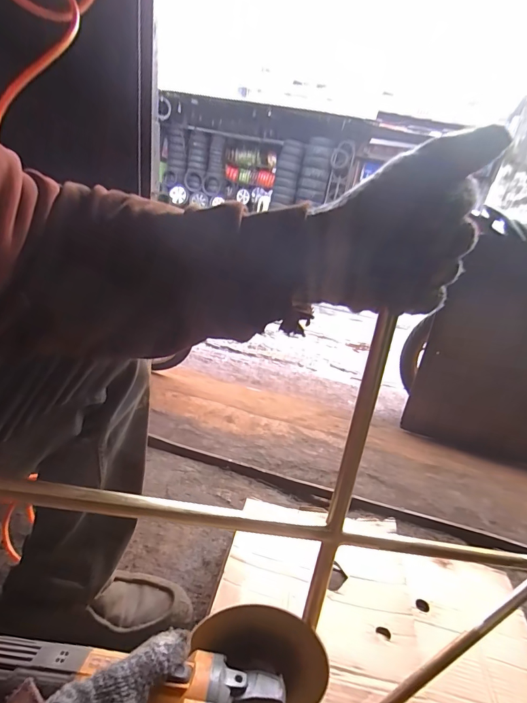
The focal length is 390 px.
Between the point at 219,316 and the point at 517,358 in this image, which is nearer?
the point at 219,316

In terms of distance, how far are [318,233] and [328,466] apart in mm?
861

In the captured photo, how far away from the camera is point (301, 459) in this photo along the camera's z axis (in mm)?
1025

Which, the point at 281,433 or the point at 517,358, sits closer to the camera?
the point at 281,433

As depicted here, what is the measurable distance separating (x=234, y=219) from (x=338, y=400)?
151.9 centimetres

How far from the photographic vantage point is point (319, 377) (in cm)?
198.7

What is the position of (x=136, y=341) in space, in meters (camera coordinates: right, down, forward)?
(-0.115, -0.005, 0.352)

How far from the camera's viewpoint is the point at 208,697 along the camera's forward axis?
25.2cm

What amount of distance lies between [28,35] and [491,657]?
1.371 m

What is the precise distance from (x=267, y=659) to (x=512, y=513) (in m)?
0.909

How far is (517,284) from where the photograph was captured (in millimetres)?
1321

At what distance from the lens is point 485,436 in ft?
4.705

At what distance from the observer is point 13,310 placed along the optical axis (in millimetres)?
325

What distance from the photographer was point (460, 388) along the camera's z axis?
145.4 centimetres

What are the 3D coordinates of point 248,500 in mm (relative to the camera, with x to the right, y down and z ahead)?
(-35, 337, 823)

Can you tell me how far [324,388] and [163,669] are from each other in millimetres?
1647

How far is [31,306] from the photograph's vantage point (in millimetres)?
327

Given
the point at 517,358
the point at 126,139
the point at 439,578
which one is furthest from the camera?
the point at 517,358

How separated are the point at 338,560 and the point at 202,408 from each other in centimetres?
65.6

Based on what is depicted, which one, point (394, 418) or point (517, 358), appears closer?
point (517, 358)

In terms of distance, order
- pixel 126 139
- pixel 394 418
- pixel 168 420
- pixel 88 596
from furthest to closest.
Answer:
pixel 394 418, pixel 168 420, pixel 126 139, pixel 88 596

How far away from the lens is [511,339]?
132.2cm

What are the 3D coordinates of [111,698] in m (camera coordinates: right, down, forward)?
(-0.102, 0.233, 0.228)
